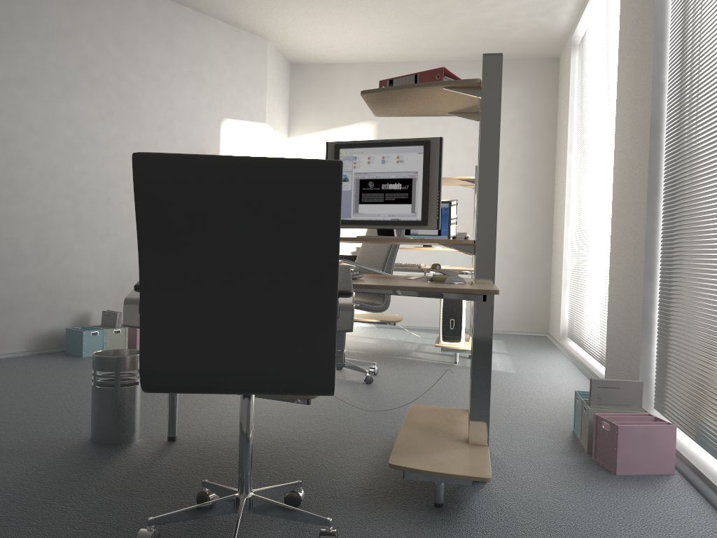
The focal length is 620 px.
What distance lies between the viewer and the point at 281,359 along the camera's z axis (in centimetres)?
155

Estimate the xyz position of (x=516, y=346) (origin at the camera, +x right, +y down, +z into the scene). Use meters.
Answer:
(1.48, 0.73, 5.84)

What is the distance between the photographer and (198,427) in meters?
2.87

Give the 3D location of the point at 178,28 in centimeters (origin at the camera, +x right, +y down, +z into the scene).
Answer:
(-160, -214, 553)

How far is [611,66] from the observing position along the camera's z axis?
14.4 feet

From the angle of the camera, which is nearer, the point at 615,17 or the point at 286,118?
the point at 615,17

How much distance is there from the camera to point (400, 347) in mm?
5521

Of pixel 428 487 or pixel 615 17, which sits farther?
pixel 615 17

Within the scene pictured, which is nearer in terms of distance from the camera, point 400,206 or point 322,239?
point 322,239

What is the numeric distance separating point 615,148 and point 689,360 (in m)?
1.70

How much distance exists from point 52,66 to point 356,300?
288cm

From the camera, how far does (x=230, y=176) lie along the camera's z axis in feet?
4.74

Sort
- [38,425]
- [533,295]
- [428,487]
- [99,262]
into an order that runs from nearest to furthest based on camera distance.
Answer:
[428,487] → [38,425] → [99,262] → [533,295]

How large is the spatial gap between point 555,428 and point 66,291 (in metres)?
3.72

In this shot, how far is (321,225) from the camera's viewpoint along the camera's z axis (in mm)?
1494

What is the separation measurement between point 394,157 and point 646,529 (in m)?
1.61

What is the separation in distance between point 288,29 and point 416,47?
4.47 ft

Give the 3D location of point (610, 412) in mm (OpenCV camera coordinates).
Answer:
(1077, 611, 2649)

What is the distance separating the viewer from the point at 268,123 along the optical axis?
651cm

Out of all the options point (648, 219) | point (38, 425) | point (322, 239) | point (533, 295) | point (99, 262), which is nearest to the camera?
point (322, 239)

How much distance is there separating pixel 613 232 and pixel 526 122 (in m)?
3.15

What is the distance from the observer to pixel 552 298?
654 cm

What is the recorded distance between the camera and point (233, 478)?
225cm
